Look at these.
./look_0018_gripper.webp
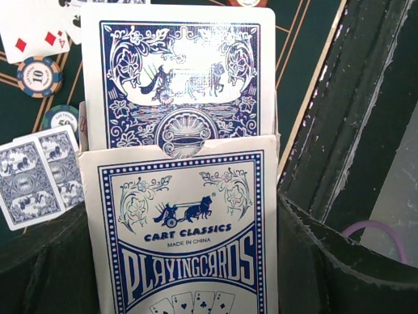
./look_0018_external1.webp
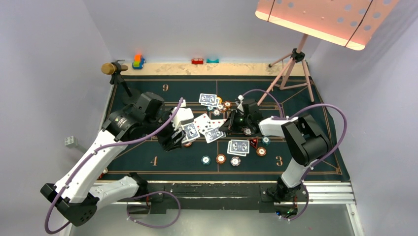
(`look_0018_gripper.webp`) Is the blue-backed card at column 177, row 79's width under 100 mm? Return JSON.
{"estimate": true}
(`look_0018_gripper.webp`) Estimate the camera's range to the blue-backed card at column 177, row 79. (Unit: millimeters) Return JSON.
{"estimate_mm": 111}
